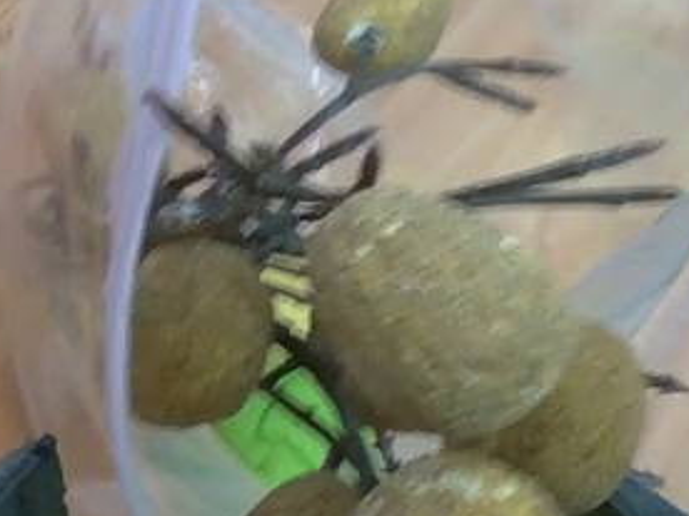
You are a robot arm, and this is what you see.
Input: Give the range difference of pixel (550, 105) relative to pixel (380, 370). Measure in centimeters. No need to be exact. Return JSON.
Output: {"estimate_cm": 40}
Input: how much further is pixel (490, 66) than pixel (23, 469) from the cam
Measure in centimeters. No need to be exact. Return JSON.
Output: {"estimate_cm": 37}
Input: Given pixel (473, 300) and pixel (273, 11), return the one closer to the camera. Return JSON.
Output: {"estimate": "pixel (473, 300)"}
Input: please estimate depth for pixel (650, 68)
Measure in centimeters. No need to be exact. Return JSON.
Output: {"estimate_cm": 54}
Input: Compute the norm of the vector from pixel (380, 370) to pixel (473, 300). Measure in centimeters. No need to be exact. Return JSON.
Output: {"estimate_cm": 1}
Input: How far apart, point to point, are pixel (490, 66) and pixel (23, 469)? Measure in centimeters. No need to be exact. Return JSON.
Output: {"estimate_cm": 40}
